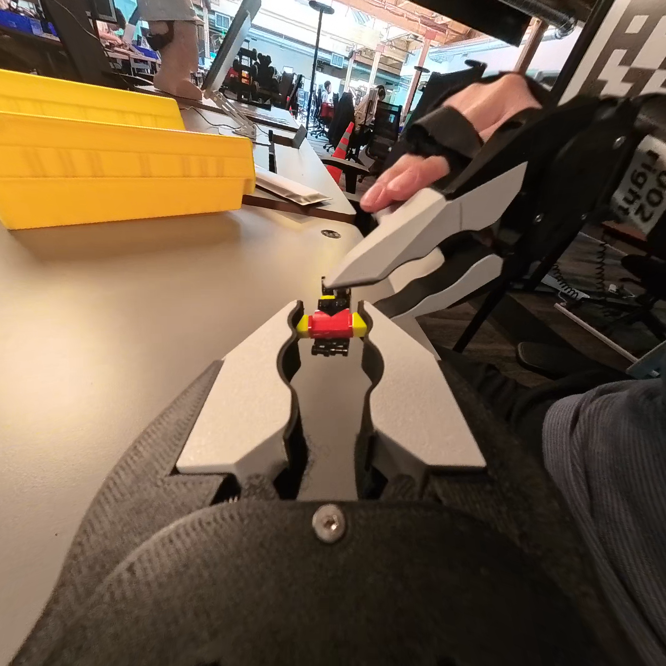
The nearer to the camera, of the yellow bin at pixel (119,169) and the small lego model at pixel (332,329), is the small lego model.
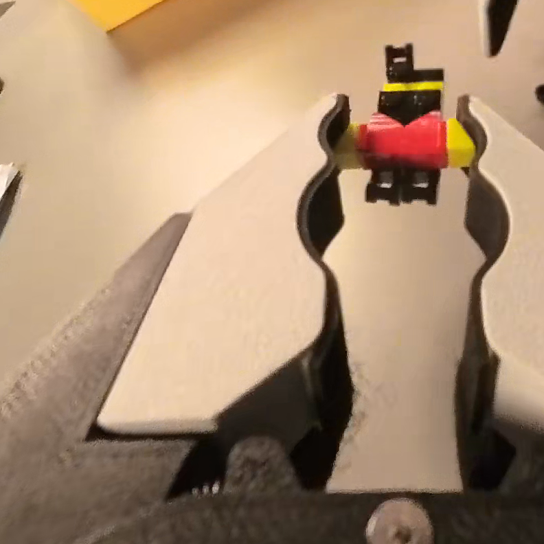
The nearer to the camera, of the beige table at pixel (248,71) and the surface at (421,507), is the surface at (421,507).
